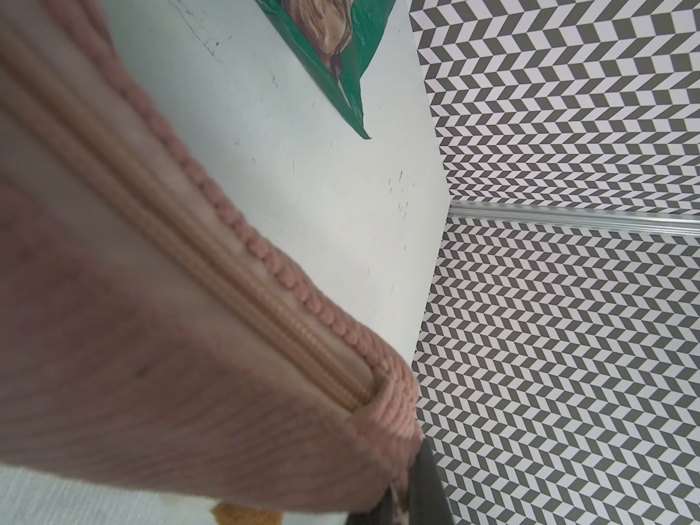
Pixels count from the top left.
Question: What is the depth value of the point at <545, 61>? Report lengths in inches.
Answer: ~17.2 in

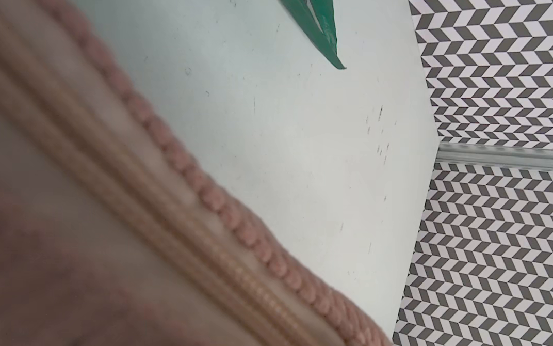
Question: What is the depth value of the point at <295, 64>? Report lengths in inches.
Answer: ~13.6 in

